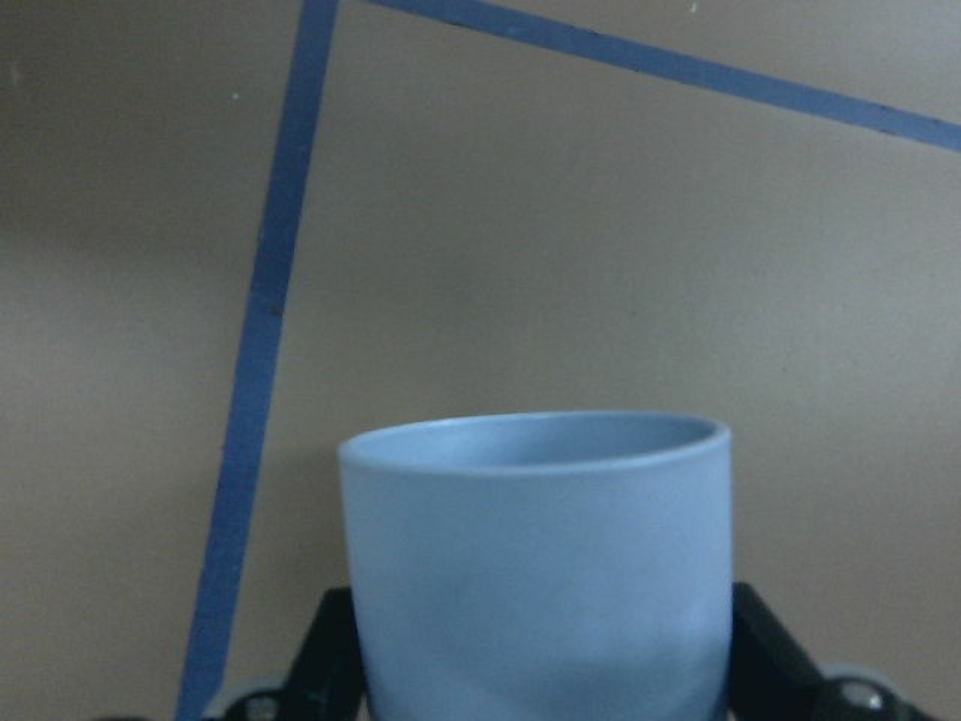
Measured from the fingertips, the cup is 0.05 meters away.
